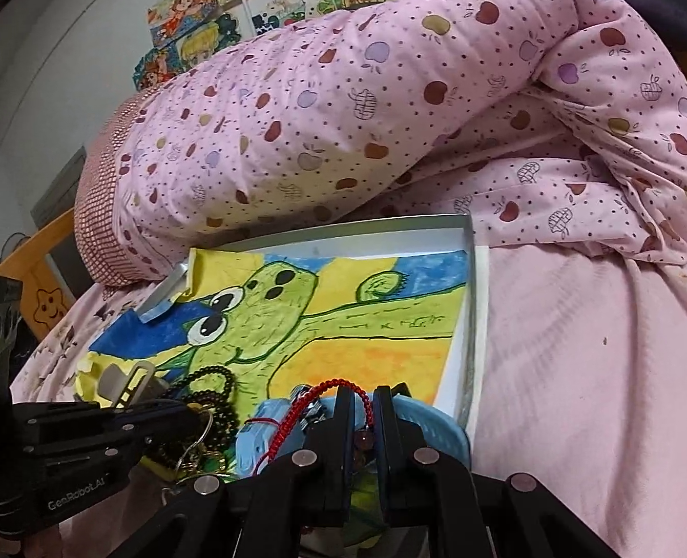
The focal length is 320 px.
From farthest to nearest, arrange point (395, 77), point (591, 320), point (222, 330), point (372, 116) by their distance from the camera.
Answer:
point (222, 330) > point (372, 116) > point (395, 77) > point (591, 320)

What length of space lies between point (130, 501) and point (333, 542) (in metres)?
0.172

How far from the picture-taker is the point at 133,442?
118 mm

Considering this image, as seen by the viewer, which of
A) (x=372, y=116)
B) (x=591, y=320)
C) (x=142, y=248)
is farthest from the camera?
(x=142, y=248)

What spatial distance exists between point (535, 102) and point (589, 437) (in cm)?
26.9

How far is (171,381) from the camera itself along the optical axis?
240mm

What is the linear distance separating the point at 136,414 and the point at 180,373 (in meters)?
0.106

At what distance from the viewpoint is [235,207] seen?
0.302 metres

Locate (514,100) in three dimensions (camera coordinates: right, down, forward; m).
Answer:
(0.151, -0.170, 0.225)

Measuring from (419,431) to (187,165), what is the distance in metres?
0.339

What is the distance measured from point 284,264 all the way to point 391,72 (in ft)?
0.708

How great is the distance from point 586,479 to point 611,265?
17.2 cm

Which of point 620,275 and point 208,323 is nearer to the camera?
point 620,275

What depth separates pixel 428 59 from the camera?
0.178 metres

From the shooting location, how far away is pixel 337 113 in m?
0.220

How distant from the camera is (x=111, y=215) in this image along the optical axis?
37.1cm

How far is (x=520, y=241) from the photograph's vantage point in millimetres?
234

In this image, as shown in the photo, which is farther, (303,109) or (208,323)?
(208,323)

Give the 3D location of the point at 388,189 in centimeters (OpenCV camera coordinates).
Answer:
(4.5, -9.2, 31.2)

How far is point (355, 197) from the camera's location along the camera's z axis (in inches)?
11.46

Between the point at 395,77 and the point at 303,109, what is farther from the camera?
the point at 303,109

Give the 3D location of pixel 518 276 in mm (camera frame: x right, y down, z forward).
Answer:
(130, -4, 210)

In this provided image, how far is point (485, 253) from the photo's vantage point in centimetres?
25.0
